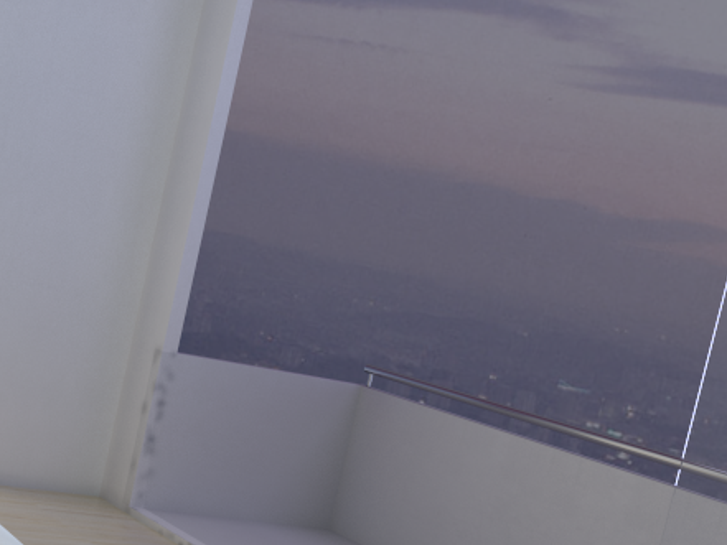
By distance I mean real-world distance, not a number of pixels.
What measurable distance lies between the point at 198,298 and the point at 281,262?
25.6 inches

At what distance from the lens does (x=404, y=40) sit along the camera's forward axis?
32.7ft

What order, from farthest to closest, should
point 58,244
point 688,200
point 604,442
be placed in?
1. point 688,200
2. point 58,244
3. point 604,442

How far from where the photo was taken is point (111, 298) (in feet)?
22.3

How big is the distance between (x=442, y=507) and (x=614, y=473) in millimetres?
1041

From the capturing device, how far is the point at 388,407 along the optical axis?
23.2 ft

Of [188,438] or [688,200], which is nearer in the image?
[188,438]

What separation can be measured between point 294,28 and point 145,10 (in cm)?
348

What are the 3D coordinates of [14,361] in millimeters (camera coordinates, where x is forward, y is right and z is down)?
(6570, -1596, 401)

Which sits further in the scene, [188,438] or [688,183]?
[688,183]

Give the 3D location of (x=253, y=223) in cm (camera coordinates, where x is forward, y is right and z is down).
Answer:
(1015, -76, -34)

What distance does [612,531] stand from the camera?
18.9ft

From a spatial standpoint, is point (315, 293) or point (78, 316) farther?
point (315, 293)

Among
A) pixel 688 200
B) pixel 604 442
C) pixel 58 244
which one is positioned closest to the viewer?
pixel 604 442

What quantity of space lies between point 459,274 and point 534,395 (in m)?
0.94

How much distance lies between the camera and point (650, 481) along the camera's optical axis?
565cm

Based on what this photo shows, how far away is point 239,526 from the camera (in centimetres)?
677

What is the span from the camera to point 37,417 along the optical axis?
262 inches

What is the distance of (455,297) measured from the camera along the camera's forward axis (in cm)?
975

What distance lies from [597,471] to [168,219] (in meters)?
2.30

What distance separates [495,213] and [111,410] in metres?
3.66

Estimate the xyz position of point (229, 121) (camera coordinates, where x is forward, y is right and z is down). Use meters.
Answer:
(10.24, -0.93, -1.05)

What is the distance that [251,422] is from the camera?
22.8 feet
